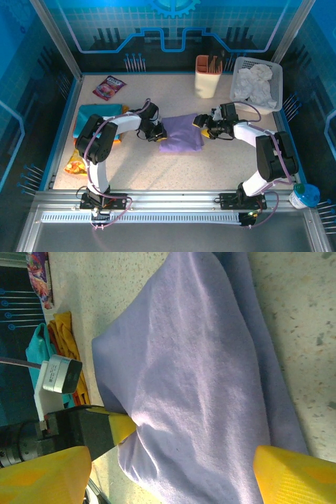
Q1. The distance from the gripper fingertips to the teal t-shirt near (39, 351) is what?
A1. 16 in.

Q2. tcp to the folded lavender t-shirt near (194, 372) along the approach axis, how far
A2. Looks like 2 in.

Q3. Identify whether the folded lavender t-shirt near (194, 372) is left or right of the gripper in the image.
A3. From what I can see, right.

